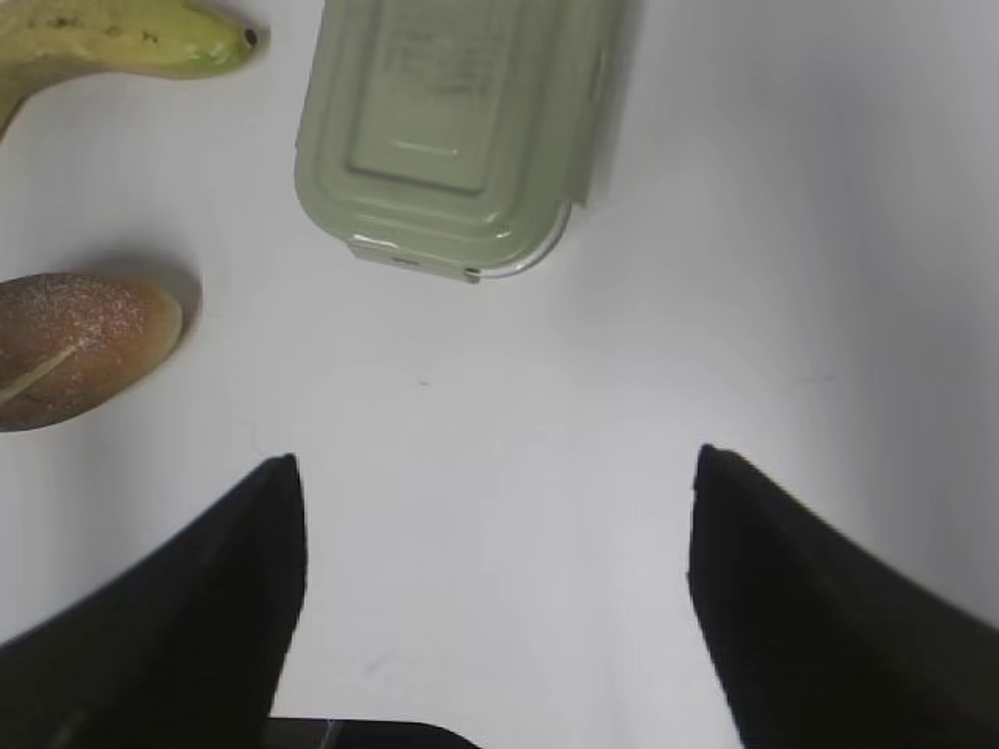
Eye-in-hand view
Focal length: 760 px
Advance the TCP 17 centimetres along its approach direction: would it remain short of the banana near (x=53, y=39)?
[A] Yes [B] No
[A] Yes
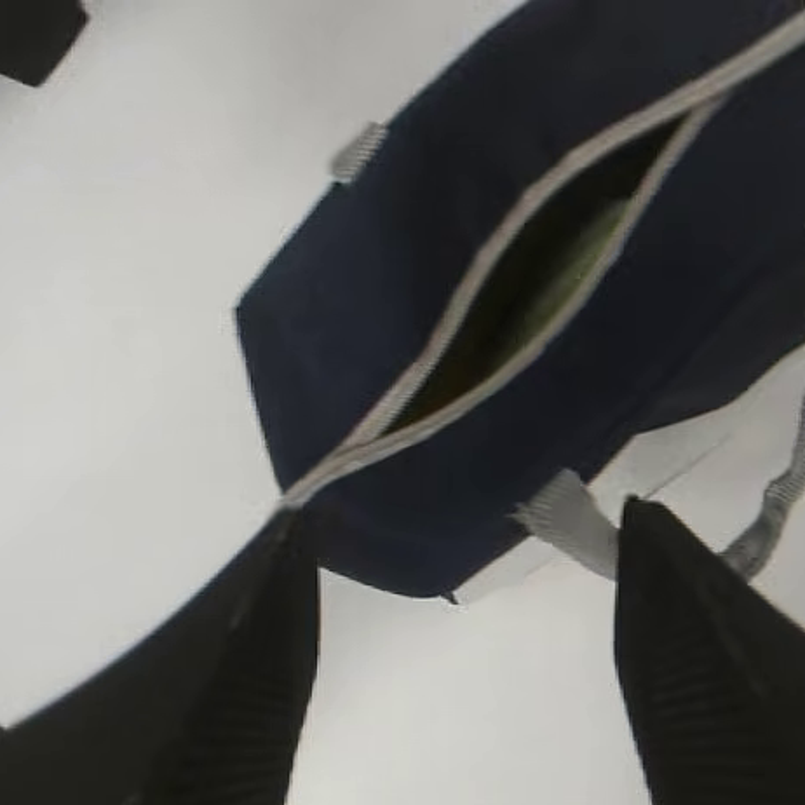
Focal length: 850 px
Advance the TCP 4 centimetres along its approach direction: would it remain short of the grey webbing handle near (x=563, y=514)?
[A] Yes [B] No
[A] Yes
